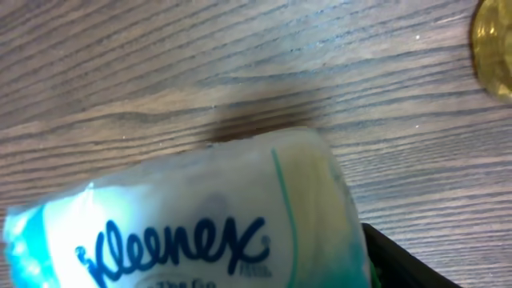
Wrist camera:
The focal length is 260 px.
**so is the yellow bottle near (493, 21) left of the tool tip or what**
No.

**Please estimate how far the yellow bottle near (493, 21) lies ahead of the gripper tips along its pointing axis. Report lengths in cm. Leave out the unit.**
5.6

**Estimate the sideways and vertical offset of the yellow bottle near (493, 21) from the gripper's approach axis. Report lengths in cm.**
10.6 right, then 7.1 up

